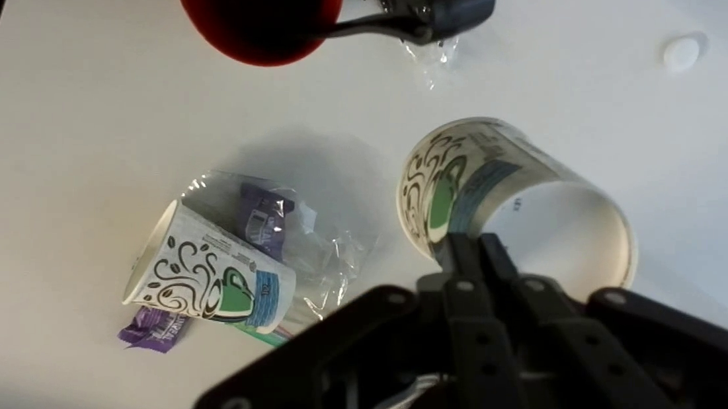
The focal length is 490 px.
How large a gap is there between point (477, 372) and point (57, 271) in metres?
0.446

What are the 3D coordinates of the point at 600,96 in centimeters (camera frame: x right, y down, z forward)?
(21.4, -9.8, 43.4)

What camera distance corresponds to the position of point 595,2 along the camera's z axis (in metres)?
0.402

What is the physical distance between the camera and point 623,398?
77 mm

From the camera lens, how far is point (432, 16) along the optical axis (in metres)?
0.155

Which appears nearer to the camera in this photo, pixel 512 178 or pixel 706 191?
pixel 512 178

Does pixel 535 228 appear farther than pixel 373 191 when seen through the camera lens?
No

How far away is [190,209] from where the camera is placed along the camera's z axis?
0.419 m

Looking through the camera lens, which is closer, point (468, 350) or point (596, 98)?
point (468, 350)

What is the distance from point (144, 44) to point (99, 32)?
31mm

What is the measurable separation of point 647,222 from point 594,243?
1.219 ft

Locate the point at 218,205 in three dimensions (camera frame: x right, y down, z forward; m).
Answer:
(-0.124, 0.001, 0.422)

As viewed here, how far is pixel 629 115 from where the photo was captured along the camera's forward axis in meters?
0.445

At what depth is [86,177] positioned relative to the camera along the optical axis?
40.2cm

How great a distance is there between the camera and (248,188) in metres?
0.420

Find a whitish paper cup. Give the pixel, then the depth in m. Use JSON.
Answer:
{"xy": [459, 180], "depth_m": 0.186}

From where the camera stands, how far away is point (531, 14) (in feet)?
1.310

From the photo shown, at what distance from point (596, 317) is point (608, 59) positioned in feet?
1.242
